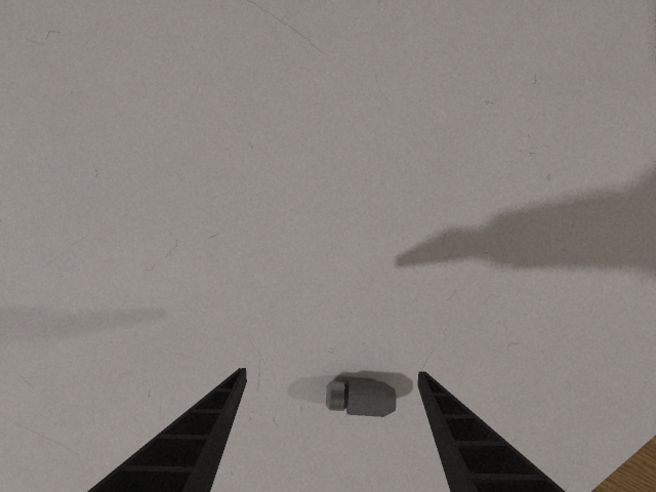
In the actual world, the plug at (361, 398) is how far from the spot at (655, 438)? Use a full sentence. The estimated distance from the spot at (655, 438) to the plug at (361, 398) is 132.9 cm.
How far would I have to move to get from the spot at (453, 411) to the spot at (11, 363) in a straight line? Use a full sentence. The segment joining the spot at (453, 411) and the spot at (11, 363) has a length of 28.7 cm.
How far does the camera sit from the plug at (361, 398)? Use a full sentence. The distance between the lens and the plug at (361, 398) is 21.7 cm.
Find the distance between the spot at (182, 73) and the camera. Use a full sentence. By my estimate, the spot at (182, 73) is 19.0 cm from the camera.
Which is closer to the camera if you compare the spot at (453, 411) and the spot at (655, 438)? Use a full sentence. Between the spot at (453, 411) and the spot at (655, 438), the one closer to the camera is the spot at (453, 411).
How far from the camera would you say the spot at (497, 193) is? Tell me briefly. The spot at (497, 193) is at a depth of 20.1 cm.
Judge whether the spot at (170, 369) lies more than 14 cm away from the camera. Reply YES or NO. YES
